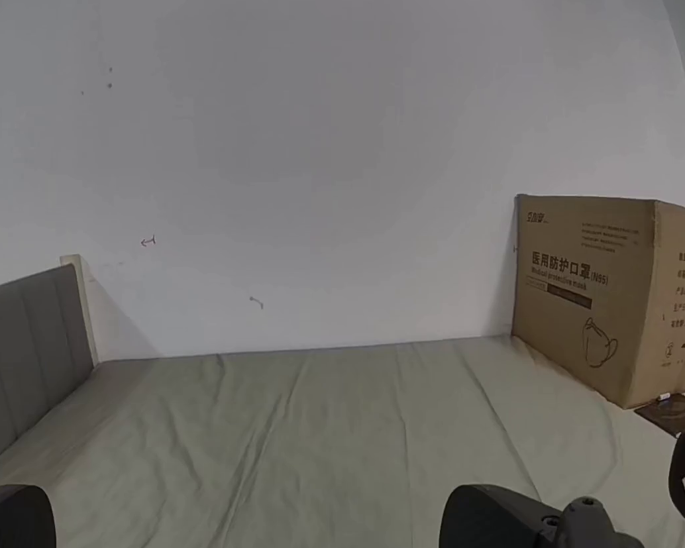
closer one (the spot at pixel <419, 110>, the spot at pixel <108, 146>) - The spot at pixel <108, 146>
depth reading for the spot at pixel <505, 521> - 0.068 m
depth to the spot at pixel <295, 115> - 1.095 m
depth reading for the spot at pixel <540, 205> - 1.153 m
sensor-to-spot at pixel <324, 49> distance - 1.075 m
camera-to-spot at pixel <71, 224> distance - 1.006 m
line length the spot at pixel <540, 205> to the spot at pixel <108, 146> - 1.396 m
